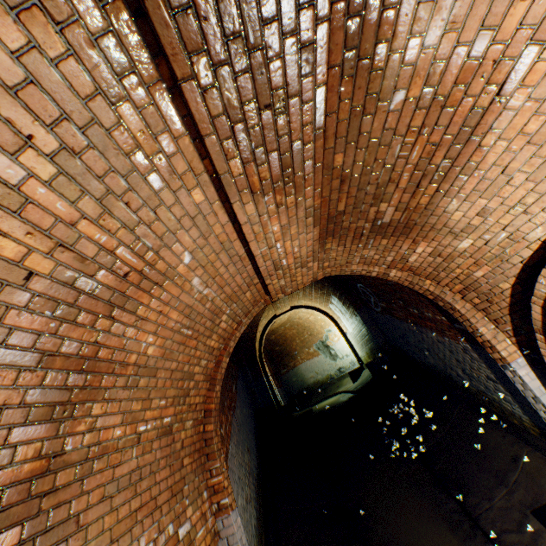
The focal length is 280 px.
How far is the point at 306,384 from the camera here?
17.3 meters

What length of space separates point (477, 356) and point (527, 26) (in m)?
4.68

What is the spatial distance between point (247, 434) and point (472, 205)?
637cm

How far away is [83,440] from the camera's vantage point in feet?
6.08

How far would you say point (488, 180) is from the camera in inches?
94.3

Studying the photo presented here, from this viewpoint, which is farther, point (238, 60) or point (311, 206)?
point (311, 206)

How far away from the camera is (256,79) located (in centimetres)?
145

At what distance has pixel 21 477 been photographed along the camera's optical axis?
4.76 ft

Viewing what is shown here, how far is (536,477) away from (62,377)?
6.06 meters

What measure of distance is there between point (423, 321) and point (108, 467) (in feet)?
19.0

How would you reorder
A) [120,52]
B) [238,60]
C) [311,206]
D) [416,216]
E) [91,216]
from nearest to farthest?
[120,52], [238,60], [91,216], [311,206], [416,216]

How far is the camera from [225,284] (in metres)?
3.27

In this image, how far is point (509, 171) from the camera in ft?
7.40

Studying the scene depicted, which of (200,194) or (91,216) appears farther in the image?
(200,194)

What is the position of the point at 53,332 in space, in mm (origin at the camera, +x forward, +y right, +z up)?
(1566, -1241, -336)

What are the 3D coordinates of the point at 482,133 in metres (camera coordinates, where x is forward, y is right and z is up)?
(2.07, 1.56, 1.04)

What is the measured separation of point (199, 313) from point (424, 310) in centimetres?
452

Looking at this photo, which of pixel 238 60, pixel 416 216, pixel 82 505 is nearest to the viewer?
pixel 238 60

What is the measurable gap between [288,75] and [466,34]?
1.04 metres

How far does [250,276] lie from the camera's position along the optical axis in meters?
3.57

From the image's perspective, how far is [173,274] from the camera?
93.4 inches

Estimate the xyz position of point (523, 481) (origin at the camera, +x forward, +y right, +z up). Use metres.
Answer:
(4.07, 3.71, -3.08)
